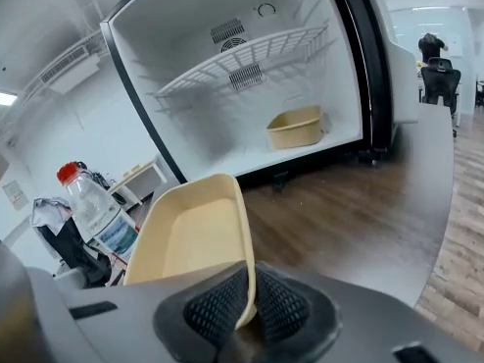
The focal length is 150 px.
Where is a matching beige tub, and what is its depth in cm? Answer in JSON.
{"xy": [295, 126], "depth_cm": 25.1}
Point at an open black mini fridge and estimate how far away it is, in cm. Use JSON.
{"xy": [207, 124], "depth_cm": 43.4}
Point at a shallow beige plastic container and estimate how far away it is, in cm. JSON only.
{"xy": [188, 236], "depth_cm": 16.7}
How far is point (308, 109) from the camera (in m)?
0.355
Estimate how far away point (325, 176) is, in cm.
27.6
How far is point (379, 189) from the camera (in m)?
0.199
